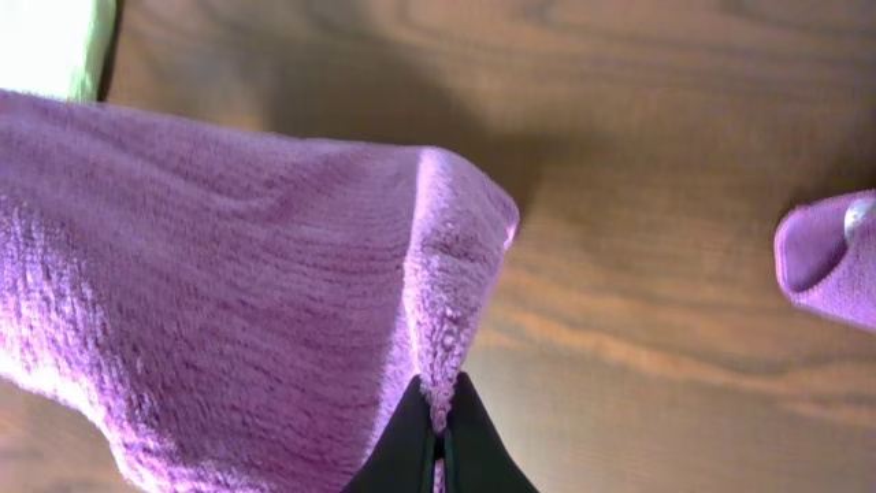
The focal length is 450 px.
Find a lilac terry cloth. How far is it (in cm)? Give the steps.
Location: (826, 234)
Opposite edges: (825, 200), (825, 315)
Size in the image = 315 − 200 = 115 px
Real size ≈ 6.5 cm
Depth = focal length × real size / size in the image = 450 × 6.5 / 115 = 25.4 cm
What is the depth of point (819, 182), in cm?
26.5
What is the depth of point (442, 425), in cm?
7.2
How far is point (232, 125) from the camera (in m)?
0.379
